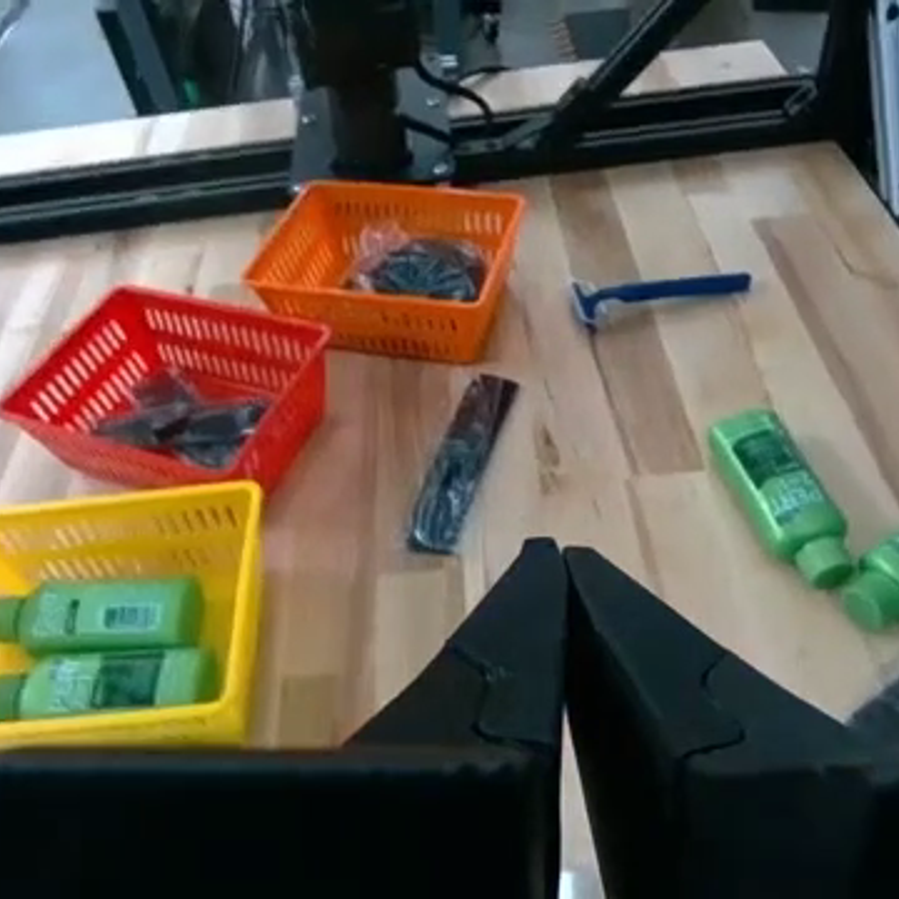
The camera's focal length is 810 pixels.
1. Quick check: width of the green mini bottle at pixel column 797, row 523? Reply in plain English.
I'd say 42 mm.
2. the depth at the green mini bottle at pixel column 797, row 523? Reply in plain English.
Its depth is about 439 mm.
